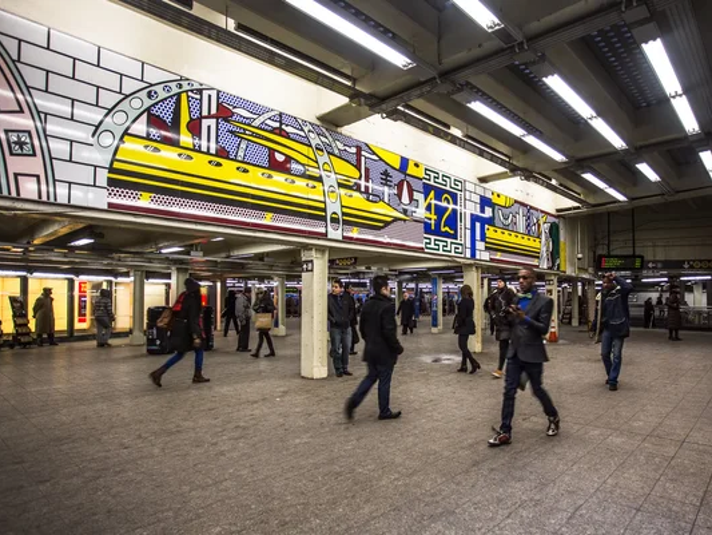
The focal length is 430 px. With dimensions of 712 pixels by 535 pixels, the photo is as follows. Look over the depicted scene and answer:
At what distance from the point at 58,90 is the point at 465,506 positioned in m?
5.88

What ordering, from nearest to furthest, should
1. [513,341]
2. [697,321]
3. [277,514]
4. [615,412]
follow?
[277,514], [513,341], [615,412], [697,321]

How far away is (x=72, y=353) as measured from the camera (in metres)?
11.6

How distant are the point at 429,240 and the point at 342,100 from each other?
13.3ft

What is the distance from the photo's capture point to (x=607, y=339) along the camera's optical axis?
679cm

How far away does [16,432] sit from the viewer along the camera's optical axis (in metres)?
4.72

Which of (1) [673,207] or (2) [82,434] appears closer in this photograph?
(2) [82,434]

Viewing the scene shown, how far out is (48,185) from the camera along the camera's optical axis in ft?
15.8

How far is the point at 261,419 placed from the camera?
517 centimetres

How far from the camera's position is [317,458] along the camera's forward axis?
387cm

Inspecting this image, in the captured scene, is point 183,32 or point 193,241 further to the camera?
point 193,241

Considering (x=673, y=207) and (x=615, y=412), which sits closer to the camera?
(x=615, y=412)

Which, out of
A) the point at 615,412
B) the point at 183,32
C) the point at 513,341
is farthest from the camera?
the point at 183,32

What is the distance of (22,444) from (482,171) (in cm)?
1171

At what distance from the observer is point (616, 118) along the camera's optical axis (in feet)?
26.5

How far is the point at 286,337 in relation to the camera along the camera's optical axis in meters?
16.1

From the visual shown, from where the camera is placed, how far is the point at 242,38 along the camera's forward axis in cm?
518

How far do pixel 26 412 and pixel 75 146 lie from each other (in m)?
3.40

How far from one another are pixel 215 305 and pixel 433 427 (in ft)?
60.6

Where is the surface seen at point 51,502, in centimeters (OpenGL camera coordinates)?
(-215, -165, -309)

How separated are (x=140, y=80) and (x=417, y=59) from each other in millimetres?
3629

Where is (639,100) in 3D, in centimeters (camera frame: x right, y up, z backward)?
(563, 331, -846)

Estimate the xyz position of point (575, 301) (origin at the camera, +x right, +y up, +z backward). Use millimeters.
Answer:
(11634, -1807, -22641)
